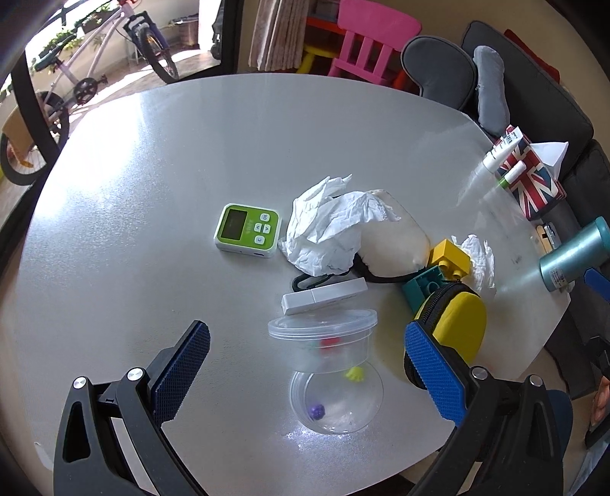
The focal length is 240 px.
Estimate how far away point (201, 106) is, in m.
0.237
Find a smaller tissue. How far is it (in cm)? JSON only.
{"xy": [480, 263], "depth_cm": 16.7}
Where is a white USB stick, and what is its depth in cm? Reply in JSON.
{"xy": [324, 296], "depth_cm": 14.6}
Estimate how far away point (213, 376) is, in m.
0.128
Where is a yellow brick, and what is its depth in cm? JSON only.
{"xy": [452, 258], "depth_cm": 16.5}
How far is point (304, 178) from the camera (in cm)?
20.8
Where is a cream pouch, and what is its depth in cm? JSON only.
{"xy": [397, 244], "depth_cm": 17.7}
